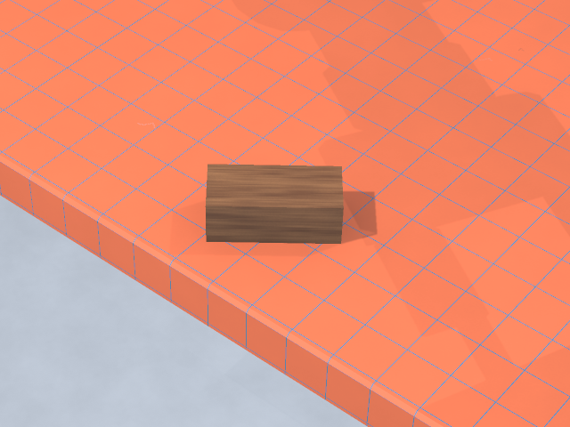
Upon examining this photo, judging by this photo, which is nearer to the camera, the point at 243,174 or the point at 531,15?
the point at 243,174

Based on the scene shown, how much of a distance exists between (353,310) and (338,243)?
0.146ft

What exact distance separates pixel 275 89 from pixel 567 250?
0.610 feet

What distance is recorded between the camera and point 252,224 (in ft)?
2.38

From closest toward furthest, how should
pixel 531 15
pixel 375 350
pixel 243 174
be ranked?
pixel 375 350
pixel 243 174
pixel 531 15

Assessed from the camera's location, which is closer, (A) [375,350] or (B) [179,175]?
(A) [375,350]

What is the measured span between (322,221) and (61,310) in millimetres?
1025

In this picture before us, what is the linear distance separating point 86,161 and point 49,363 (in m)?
0.91

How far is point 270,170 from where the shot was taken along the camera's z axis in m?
0.74

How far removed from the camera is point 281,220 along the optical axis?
0.72m

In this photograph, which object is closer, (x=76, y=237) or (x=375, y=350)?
(x=375, y=350)

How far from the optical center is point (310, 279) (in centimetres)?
71.6

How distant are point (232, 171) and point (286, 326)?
0.09m

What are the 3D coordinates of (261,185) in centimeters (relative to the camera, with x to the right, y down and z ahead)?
(-1.1, -1.3, 72.8)

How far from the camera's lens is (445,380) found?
2.209 ft

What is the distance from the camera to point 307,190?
0.73 meters

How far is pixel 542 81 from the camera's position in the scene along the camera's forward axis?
2.723ft

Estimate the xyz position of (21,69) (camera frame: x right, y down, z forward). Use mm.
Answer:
(-144, -78, 826)

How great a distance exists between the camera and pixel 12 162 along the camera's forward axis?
2.530 ft

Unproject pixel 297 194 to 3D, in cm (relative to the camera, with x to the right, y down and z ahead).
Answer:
(0.6, -0.9, 72.4)

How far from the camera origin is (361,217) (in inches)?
29.45

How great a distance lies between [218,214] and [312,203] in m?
0.04

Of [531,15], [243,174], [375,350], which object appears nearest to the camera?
[375,350]
